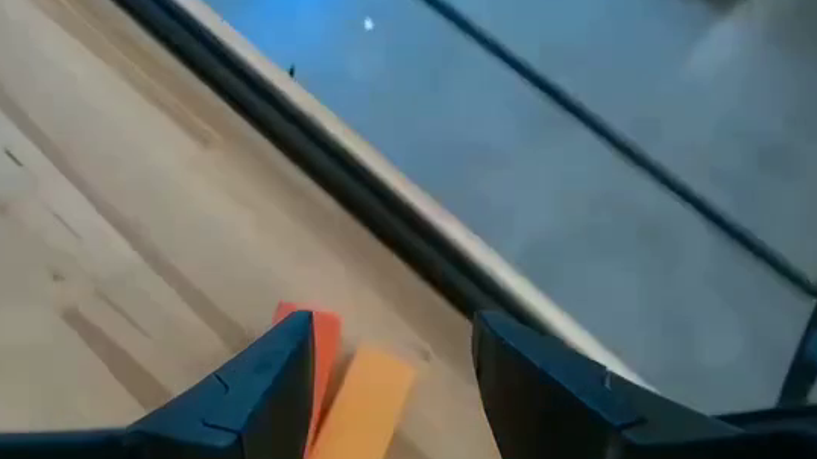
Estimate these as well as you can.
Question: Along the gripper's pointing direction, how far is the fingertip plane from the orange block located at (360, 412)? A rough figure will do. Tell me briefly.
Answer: Roughly 0.08 m.

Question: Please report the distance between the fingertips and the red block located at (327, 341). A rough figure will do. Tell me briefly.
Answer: 0.11 m away.

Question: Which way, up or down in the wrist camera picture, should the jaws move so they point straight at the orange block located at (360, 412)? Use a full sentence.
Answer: Shift down, then it points at the orange block located at (360, 412).

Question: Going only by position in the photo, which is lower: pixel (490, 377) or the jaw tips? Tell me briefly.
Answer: Pixel (490, 377) is lower in the photo.

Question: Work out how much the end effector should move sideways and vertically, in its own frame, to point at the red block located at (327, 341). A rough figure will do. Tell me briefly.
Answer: Move the gripper 0.02 m left and 0.06 m down.

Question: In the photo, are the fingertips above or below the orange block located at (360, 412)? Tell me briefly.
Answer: In the photo, the fingertips are above the orange block located at (360, 412).

